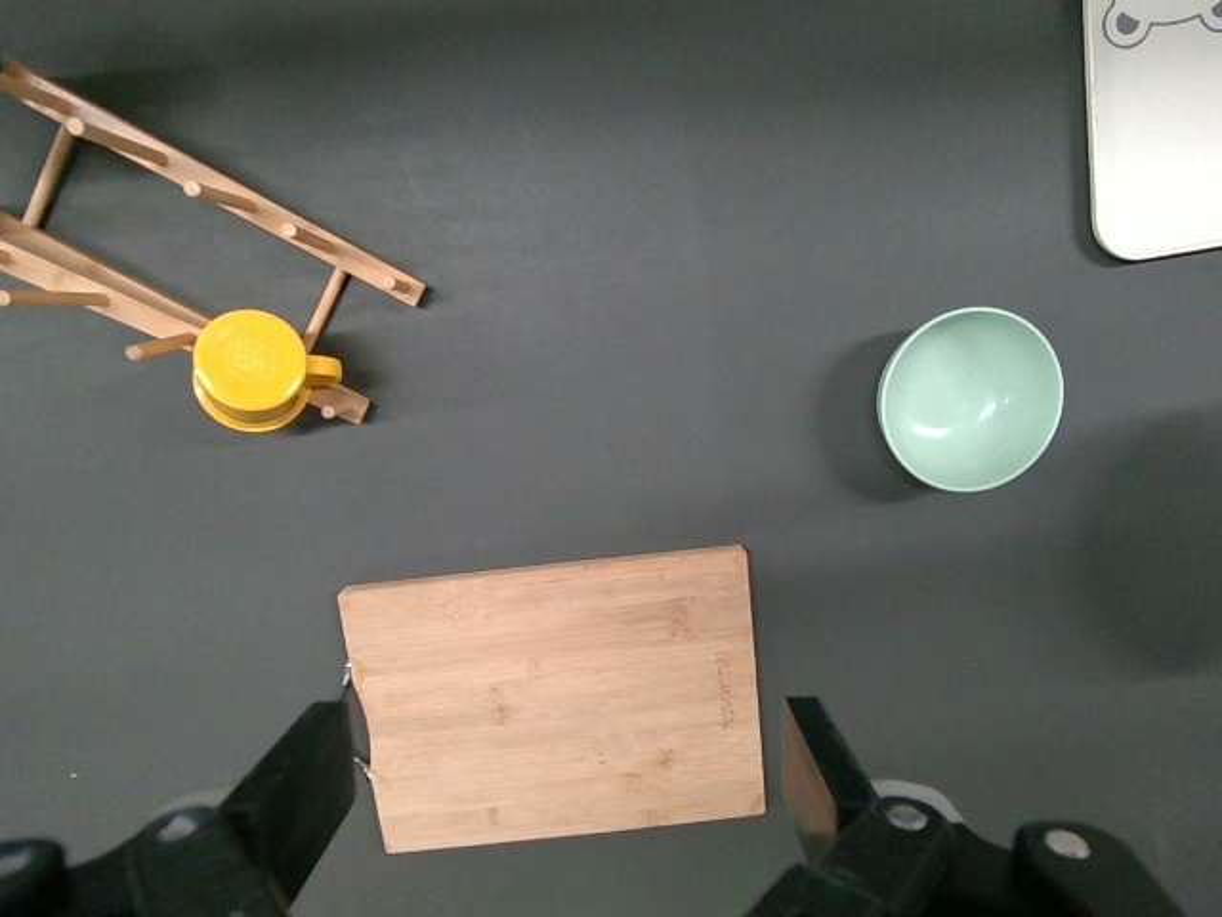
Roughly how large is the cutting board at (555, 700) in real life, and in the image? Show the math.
Physical size ≈ 32.5 cm
Edges: (367, 720), (754, 680)
Size in pixels = √((754 − 367)² + (720 − 680)²) = 389 px
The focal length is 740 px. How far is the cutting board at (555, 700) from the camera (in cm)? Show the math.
Depth = focal length × physical size ÷ size in pixels = 740 × 32.5 ÷ 389 = 61.8 cm
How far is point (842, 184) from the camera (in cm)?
56.2
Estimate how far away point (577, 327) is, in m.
0.58
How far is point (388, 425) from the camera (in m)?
0.59
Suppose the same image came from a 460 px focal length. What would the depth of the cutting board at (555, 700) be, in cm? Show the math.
Depth = focal length × physical size ÷ size in pixels = 460 × 32.5 ÷ 389 = 38.4 cm
